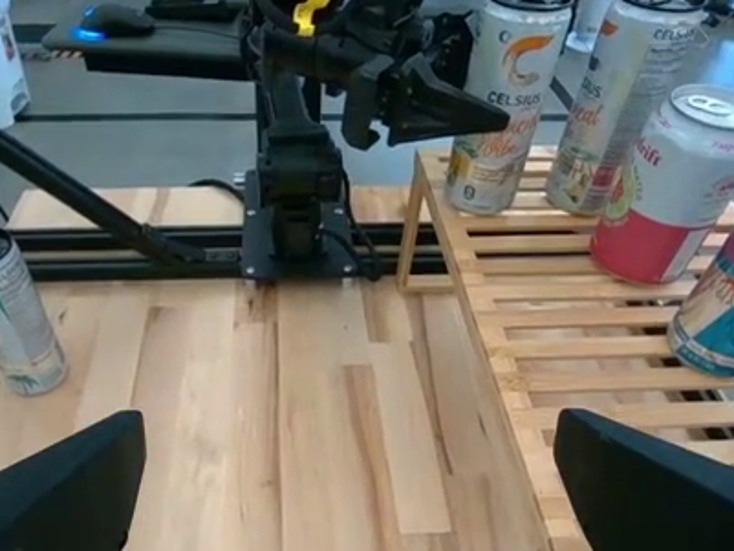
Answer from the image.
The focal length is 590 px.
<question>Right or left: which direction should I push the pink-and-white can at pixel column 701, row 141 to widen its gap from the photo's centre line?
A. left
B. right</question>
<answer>B</answer>
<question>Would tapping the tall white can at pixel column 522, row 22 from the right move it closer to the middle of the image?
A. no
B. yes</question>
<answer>B</answer>
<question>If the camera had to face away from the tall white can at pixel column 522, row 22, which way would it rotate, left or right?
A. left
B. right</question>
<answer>A</answer>
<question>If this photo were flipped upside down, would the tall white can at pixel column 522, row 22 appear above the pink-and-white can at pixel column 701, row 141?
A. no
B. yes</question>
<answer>A</answer>
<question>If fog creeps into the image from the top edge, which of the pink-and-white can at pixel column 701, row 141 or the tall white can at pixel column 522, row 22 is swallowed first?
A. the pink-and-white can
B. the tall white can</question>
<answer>B</answer>
